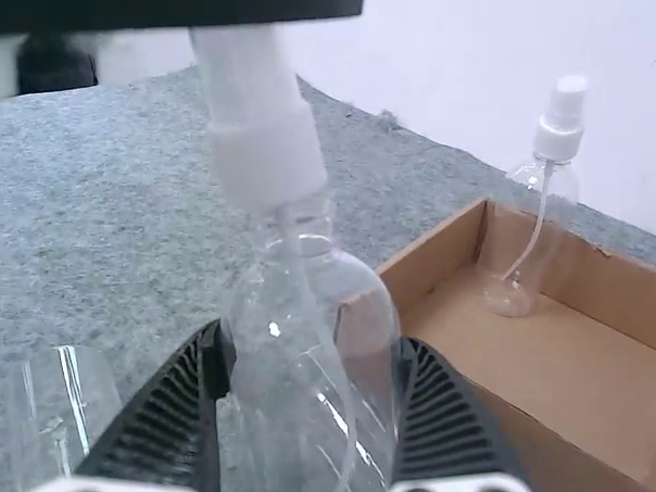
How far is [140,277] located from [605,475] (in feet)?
0.883

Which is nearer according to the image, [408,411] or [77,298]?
[408,411]

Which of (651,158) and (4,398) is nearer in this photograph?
(4,398)

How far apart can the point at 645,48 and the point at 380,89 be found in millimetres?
295

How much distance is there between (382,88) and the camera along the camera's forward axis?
24.59 inches

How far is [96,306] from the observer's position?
293 mm

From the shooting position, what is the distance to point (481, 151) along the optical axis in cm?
55.8

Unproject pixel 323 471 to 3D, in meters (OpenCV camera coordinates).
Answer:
(-0.001, 0.055, 0.120)

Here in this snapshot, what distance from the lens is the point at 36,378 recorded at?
10.09 inches

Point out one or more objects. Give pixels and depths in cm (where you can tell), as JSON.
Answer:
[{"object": "cardboard box", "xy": [629, 289], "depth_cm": 32.0}, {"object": "uncapped clear bottle", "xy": [58, 405]}]

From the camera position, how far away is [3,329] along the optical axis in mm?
277

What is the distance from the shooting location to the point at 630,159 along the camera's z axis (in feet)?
1.522

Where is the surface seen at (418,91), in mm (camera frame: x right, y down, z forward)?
(109, -186, 587)

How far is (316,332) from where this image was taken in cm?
10.7

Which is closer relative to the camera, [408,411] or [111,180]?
[408,411]

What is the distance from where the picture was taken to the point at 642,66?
42.6cm

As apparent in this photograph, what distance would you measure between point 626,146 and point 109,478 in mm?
516

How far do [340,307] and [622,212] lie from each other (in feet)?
1.569
